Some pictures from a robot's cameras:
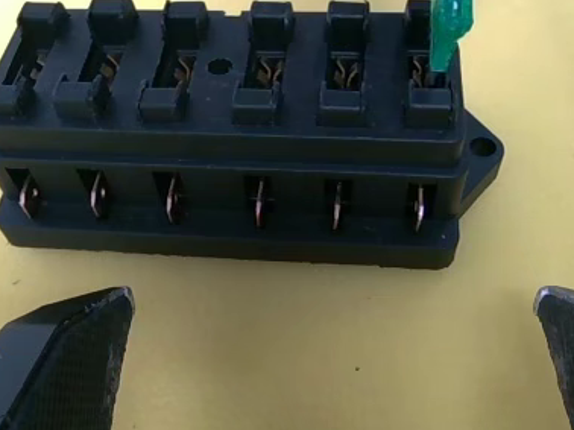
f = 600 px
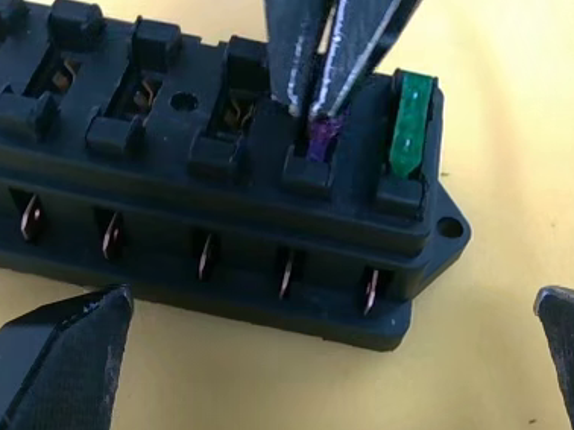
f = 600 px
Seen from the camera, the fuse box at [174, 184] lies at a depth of 9.8 centimeters.
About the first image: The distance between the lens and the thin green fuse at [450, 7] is 10.0 centimeters.
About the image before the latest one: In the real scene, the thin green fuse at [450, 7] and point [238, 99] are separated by 3.8 centimeters, point to point.
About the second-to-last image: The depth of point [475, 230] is 12.5 centimeters.
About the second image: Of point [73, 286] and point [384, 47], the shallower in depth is point [384, 47].
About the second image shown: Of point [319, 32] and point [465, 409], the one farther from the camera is point [465, 409].
